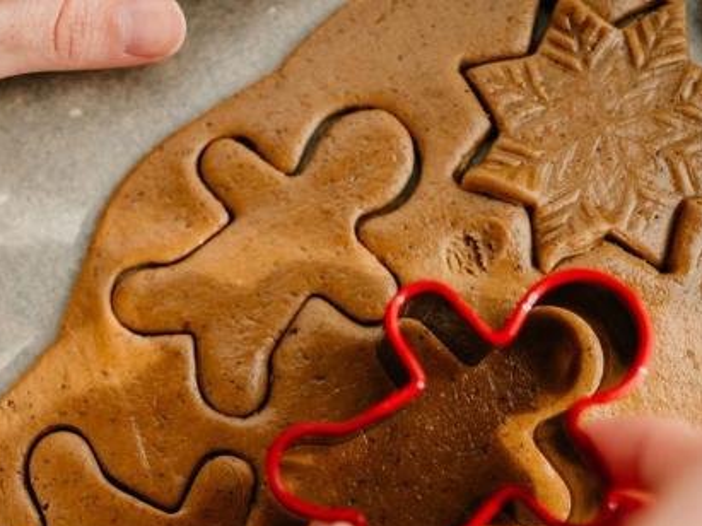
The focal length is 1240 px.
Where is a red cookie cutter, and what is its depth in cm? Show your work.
Pixel: (547, 291)
Edge pixels: (311, 520), (646, 318)
Size in the image = sqrt((646 - 311)^2 + (520 - 318)^2) = 391 px
True size: about 8.8 cm
Distance from the camera = focal length * true size / size in the image = 1240 * 8.8 / 391 = 27.9 cm
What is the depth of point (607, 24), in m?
0.303
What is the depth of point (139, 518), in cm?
29.6
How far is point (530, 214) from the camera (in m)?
0.300
